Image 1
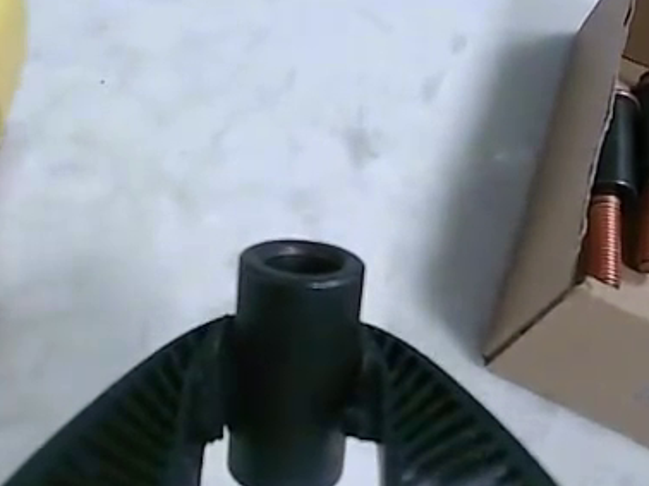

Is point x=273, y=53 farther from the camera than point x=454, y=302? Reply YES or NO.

YES

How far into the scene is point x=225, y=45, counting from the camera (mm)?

251 mm

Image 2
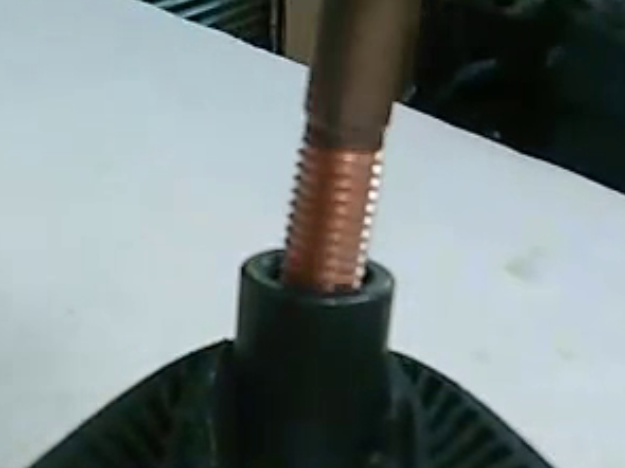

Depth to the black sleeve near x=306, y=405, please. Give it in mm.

114 mm

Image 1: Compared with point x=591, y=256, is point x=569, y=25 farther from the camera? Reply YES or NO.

YES

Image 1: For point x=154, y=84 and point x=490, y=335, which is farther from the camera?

point x=154, y=84

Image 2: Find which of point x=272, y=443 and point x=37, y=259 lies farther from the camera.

point x=37, y=259

